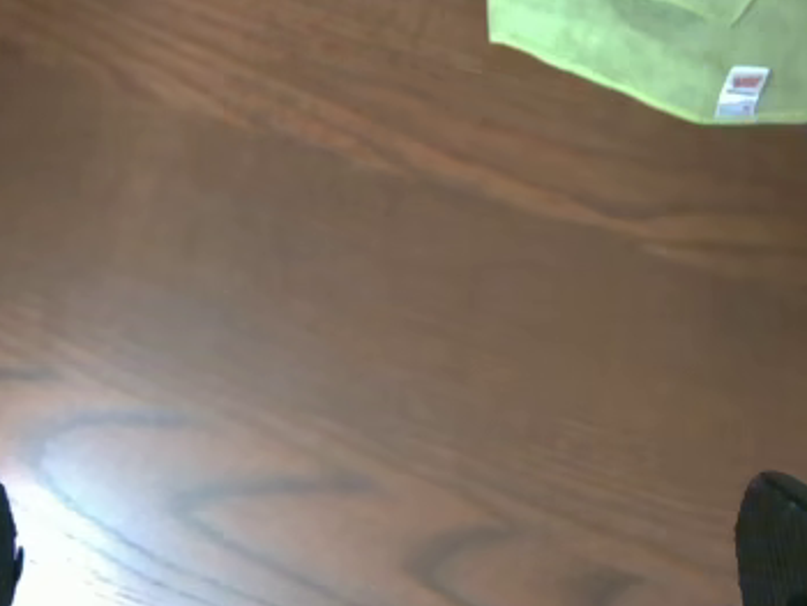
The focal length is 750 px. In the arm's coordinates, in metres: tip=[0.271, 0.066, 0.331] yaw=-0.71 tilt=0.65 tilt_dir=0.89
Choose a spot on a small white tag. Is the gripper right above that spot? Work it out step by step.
Small white tag: pixel (743, 88)
Where the gripper would land: (383, 449)
Gap right in the picture ≈ 0.219 m
Gap up in the picture ≈ 0.213 m
Picture right, in the arm's axes = (cos(yaw), sin(yaw)) = (cos(-0.71), sin(-0.71)) = (0.758, -0.652)
Picture up, in the arm's axes = (-sin(yaw), cos(yaw)) = (0.652, 0.758)
Move = gap right × picture right + gap up × picture up = 0.219 × (0.758, -0.652) + 0.213 × (0.652, 0.758) = (0.305, 0.019) m
Goal = tip + move = (0.271, 0.066) + (0.305, 0.019) = (0.576, 0.085) m
Length of the move = √(0.305² + 0.019²) = 0.306 m
Lined up (within 0.02 m)? 0.306 ≥ 0.02, so no
